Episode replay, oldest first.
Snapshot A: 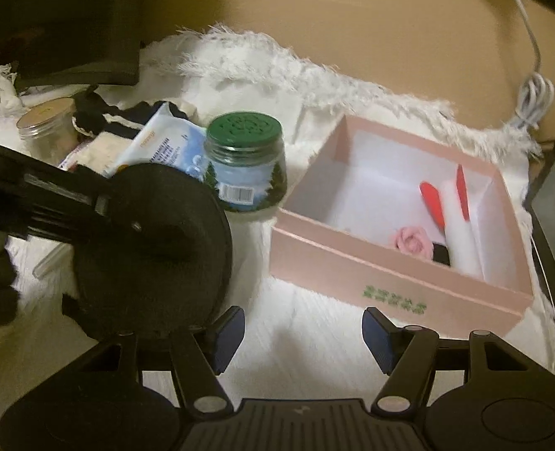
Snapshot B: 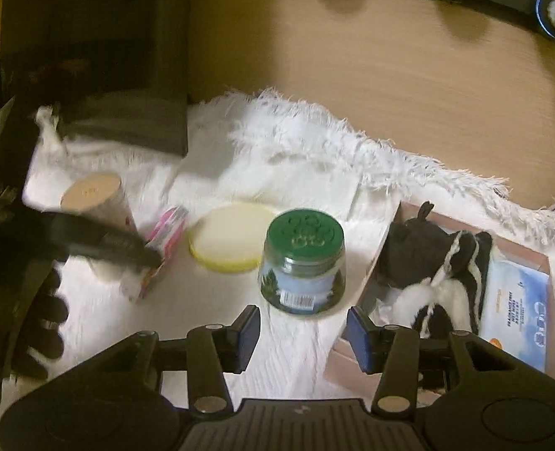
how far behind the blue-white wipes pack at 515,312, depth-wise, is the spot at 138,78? about 10.7 cm
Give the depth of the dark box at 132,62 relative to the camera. about 32.5 cm
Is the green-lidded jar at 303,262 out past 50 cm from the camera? no
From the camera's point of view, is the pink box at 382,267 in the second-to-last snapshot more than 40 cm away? no
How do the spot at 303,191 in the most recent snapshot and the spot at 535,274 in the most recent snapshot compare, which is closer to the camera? the spot at 535,274 in the most recent snapshot
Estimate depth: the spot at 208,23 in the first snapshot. about 38.8 cm
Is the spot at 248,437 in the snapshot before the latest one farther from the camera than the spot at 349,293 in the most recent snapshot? no
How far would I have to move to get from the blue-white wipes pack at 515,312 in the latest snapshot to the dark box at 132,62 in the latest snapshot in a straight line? about 50.9 cm
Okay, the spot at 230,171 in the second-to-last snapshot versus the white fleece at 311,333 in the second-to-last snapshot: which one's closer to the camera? the white fleece at 311,333 in the second-to-last snapshot
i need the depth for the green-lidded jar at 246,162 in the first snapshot about 25.1 cm
